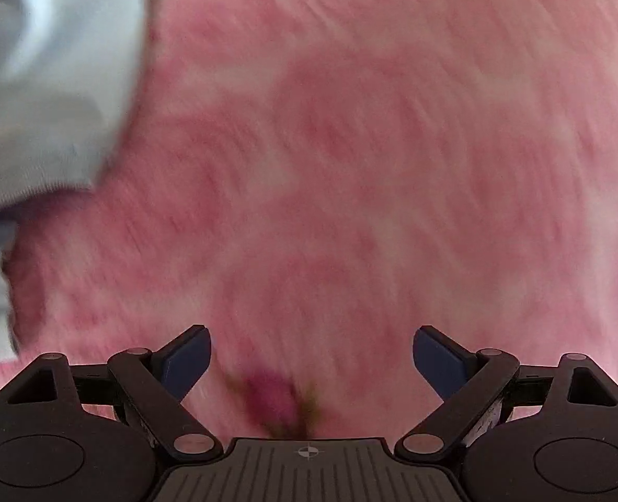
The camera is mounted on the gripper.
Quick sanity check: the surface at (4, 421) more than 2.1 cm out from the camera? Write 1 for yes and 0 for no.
1
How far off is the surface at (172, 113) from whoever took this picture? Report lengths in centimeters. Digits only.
22.0
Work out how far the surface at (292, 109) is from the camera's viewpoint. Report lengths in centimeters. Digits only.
22.4
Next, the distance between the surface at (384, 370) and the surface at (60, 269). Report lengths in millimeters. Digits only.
185
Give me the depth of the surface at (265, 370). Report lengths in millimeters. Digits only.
184
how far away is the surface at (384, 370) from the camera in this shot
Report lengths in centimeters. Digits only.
18.6
